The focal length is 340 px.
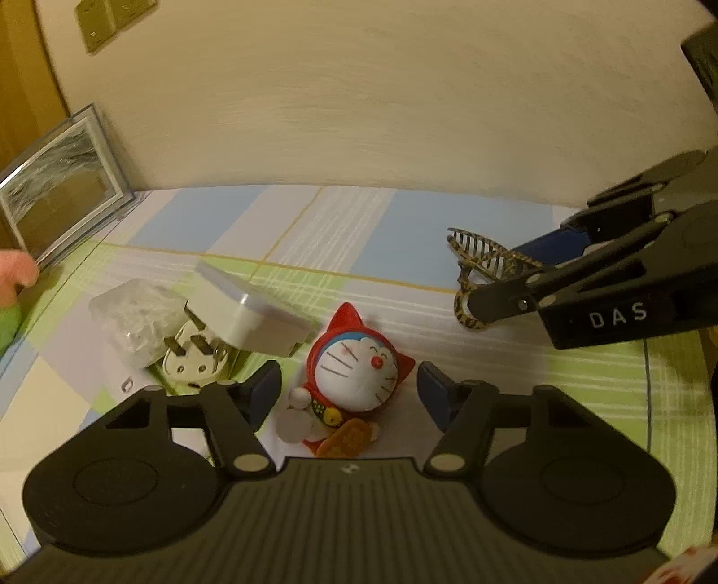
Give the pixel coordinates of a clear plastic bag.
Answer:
(134, 324)

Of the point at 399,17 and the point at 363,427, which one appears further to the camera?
the point at 399,17

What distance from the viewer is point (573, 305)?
3.14 inches

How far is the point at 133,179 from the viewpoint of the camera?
43.6 centimetres

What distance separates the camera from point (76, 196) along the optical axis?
348 millimetres

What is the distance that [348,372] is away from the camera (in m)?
0.138

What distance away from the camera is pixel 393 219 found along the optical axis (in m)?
0.274

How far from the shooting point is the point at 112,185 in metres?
0.376

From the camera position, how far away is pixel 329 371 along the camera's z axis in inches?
5.51

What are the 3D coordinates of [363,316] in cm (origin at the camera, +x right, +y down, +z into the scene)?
(0.9, 1.9, 21.1)

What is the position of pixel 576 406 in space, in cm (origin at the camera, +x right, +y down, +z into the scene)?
(6.2, 3.3, 7.2)

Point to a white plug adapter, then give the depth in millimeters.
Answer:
[242,313], 154 millimeters

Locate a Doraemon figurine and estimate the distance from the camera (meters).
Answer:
(354, 381), 0.137 meters

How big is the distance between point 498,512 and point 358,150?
0.305 m

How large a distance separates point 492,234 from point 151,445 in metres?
0.251

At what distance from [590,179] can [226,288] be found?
29.7 cm

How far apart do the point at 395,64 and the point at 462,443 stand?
0.266 metres

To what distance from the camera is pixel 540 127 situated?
0.218 meters

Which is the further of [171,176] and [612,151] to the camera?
[171,176]
